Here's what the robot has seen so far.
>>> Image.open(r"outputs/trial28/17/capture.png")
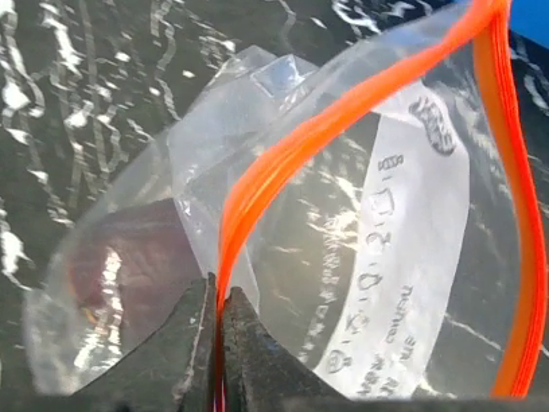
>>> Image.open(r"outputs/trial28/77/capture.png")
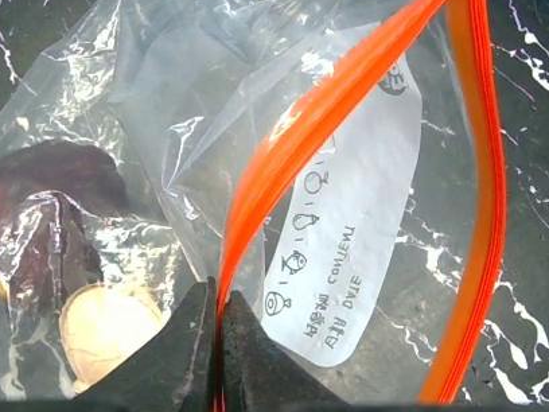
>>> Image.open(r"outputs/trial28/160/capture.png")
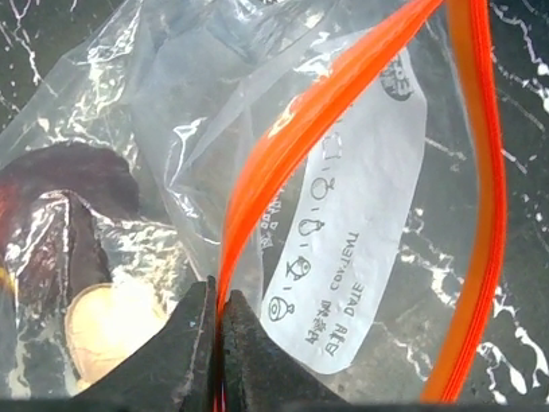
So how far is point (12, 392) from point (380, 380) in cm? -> Best guess: 20.0 centimeters.
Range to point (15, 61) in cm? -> I'd say 32.7 centimeters.
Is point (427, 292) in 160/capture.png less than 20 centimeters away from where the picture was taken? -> no
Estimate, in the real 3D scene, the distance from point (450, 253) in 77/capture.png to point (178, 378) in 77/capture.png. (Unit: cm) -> It's about 27.5 centimeters.
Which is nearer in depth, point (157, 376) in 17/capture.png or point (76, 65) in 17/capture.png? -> Point (157, 376) in 17/capture.png, by the look of it.
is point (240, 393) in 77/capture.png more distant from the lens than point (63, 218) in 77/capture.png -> no
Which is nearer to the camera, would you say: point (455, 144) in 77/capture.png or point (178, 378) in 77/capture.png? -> I'd say point (178, 378) in 77/capture.png.
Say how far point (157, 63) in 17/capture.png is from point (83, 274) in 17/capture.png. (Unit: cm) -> ~15.6 centimeters
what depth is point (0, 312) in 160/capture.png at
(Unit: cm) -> Around 30.1 centimeters.
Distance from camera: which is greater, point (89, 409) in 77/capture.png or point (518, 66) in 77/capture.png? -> Point (518, 66) in 77/capture.png, I'd say.
